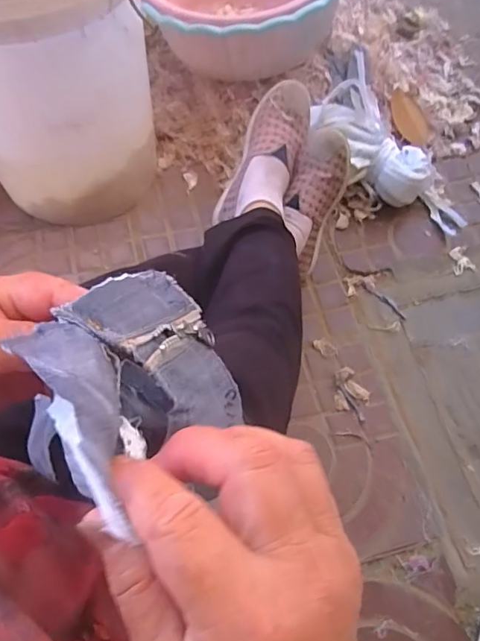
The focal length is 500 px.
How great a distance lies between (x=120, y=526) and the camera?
0.469 feet

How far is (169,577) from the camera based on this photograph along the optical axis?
0.426ft

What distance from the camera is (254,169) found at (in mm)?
683

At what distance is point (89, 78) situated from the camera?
2.067 feet

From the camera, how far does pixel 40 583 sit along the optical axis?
238 mm

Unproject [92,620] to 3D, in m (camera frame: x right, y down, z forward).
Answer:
(-0.074, 0.151, 0.236)

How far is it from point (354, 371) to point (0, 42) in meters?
0.578

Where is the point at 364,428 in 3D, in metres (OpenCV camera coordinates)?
(0.170, 0.150, 0.664)

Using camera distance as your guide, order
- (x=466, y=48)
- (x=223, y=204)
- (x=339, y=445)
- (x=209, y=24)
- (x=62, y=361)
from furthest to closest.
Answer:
(x=466, y=48)
(x=209, y=24)
(x=223, y=204)
(x=339, y=445)
(x=62, y=361)

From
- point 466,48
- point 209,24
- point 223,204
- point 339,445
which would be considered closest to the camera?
point 339,445

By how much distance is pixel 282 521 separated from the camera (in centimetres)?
14.2

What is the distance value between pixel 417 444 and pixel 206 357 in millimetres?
511

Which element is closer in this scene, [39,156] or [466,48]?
[39,156]

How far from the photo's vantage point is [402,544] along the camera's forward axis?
1.952ft

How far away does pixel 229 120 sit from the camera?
3.004 ft

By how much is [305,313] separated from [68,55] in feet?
1.458

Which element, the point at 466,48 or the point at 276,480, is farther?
the point at 466,48

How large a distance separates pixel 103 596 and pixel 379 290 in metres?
0.649

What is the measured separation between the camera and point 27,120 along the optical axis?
2.208 feet

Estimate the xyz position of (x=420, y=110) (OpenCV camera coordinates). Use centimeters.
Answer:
(33.1, -37.7, 93.9)

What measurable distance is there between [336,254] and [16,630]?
0.718 m

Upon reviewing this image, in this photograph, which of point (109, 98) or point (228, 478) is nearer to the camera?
point (228, 478)

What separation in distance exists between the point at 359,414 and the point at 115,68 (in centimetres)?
55.3
